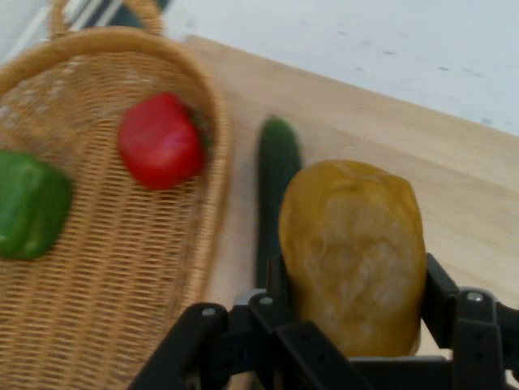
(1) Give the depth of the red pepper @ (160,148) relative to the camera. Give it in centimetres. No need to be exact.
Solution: Somewhere near 37 cm.
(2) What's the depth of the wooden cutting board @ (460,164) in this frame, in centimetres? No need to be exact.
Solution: 40 cm, roughly.
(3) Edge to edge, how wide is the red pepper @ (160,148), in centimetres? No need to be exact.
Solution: It's about 6 cm across.
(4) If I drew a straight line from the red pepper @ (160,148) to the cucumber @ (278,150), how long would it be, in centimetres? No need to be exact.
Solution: roughly 9 cm
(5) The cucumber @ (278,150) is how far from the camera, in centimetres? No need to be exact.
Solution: I'd say 39 cm.
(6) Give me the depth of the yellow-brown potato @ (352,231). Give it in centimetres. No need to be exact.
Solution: About 16 cm from the camera.
